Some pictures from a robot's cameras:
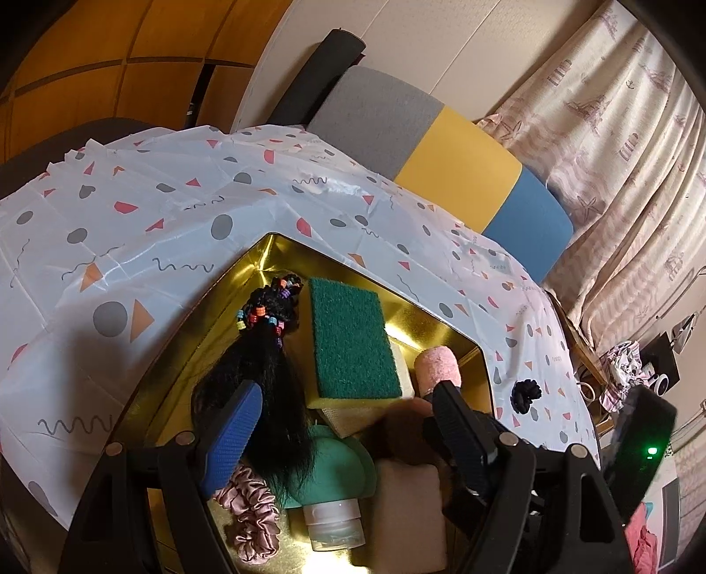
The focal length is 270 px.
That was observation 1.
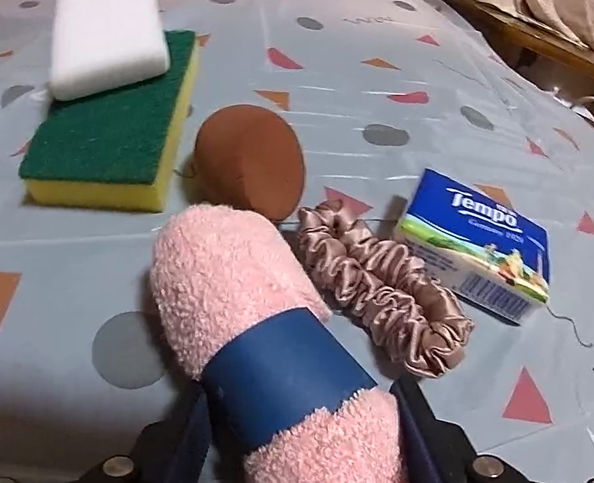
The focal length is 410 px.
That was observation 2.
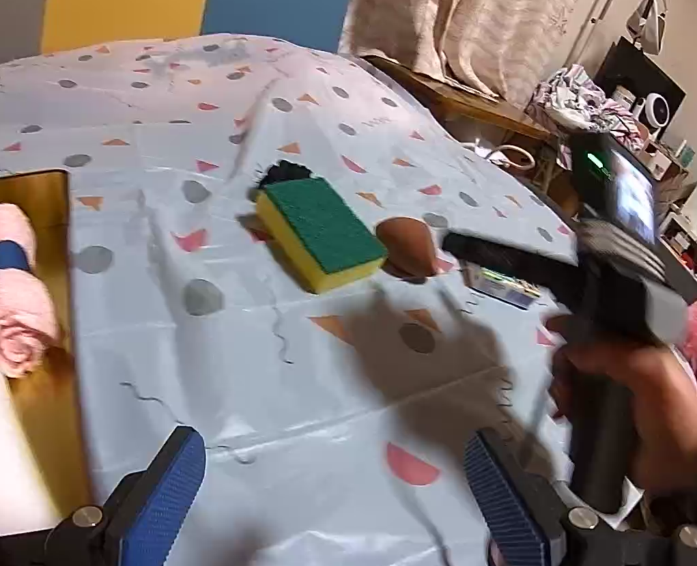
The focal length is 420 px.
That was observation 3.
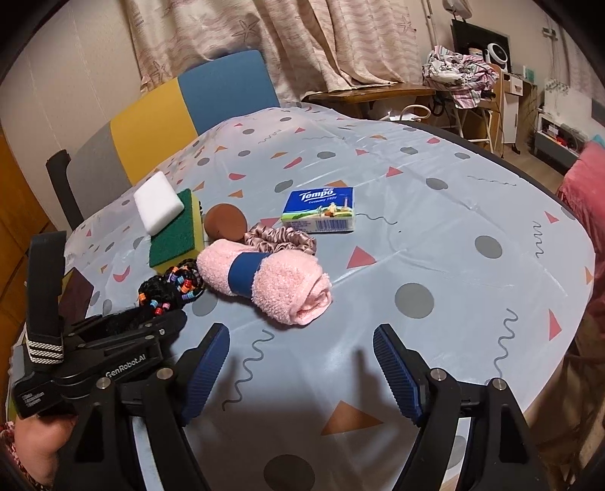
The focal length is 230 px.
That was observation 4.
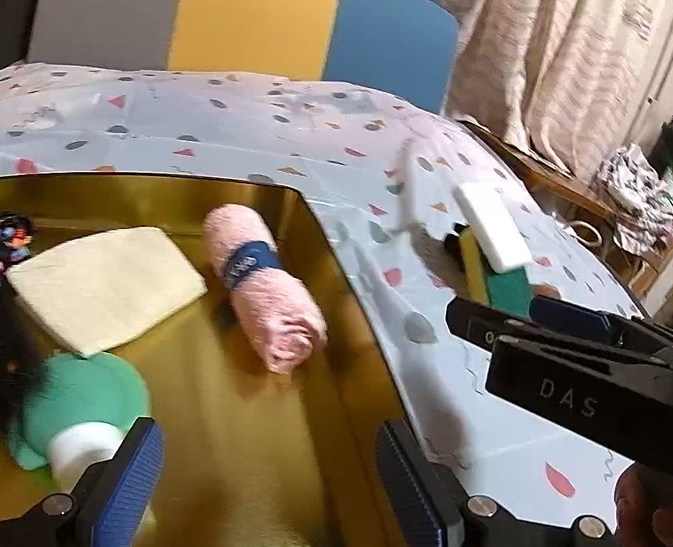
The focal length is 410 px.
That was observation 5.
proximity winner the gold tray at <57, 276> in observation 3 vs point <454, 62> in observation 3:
the gold tray at <57, 276> in observation 3
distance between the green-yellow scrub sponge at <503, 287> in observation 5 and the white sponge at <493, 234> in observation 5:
5.2 cm
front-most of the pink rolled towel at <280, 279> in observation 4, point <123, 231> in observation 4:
the pink rolled towel at <280, 279> in observation 4
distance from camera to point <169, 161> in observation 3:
39.7 cm
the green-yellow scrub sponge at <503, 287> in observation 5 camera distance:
38.0 cm
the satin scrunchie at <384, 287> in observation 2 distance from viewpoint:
14.9 cm
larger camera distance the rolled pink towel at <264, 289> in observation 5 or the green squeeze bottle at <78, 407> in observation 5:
the rolled pink towel
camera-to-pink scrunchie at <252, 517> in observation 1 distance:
11.6 cm
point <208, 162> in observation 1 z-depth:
37.5 cm
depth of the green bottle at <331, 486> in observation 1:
14.2 cm
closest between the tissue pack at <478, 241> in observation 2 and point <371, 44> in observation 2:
the tissue pack at <478, 241> in observation 2
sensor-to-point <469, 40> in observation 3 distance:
119.1 cm
